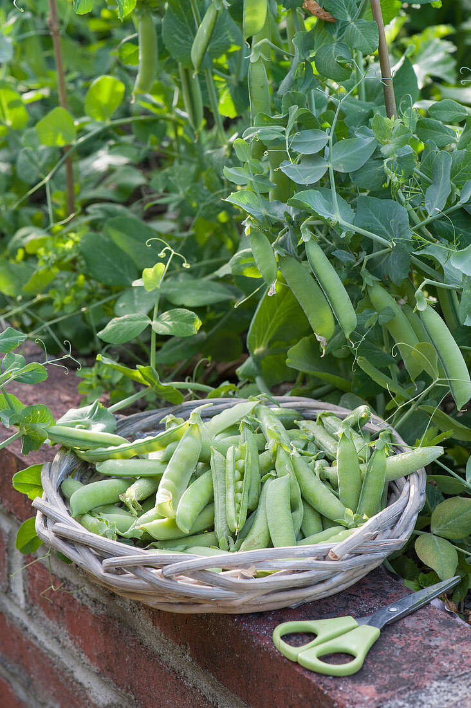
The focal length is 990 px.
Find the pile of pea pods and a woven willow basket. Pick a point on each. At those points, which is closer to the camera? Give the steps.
Pile of pea pods: at (236, 479), depth ≈ 77.9 cm
Woven willow basket: at (237, 566), depth ≈ 69.2 cm
Comparison: 69.2 < 77.9
Closer to the camera: woven willow basket
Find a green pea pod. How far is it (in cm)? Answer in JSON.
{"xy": [399, 464], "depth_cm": 77.7}
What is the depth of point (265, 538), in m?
0.740
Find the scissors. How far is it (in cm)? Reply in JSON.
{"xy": [349, 632], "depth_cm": 69.0}
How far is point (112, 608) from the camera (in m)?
0.877
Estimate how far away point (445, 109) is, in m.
0.871
